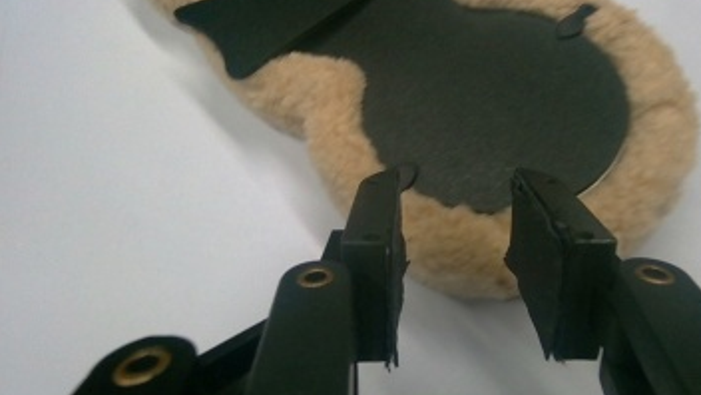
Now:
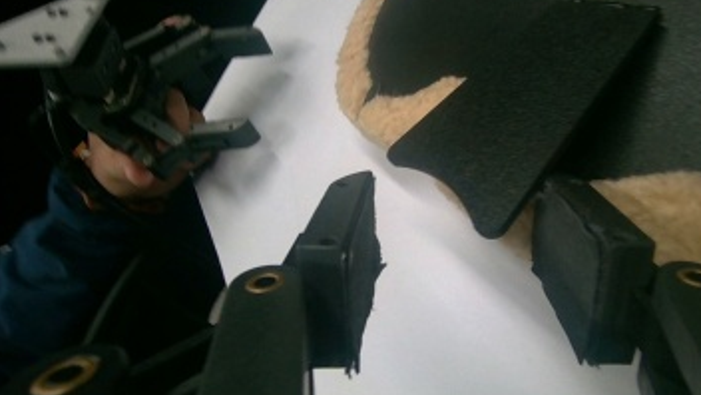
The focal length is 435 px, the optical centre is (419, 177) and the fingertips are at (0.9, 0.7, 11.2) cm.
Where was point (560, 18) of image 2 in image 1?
out of view
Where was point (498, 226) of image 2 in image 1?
[242, 72]
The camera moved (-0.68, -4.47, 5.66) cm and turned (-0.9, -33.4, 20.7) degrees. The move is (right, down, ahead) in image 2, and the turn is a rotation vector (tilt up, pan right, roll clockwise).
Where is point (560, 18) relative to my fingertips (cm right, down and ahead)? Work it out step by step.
Match in image 1: out of view, so can't triangulate
Estimated depth ≈ 14.3 cm
Right of the camera = (x - centre x) · depth / focal length = (560 - 419) · 14.3 / 435 = 4.6 cm
Down from the camera = (y - centre y) · depth / focal length = (18 - 177) · 14.3 / 435 = -5.2 cm
Offset = (right, down, depth) - fingertips = (4.6, -5.2, 14.3) - (0.9, 0.7, 11.2) = (3.7, -5.9, 3.1) cm
Between the fingers? no
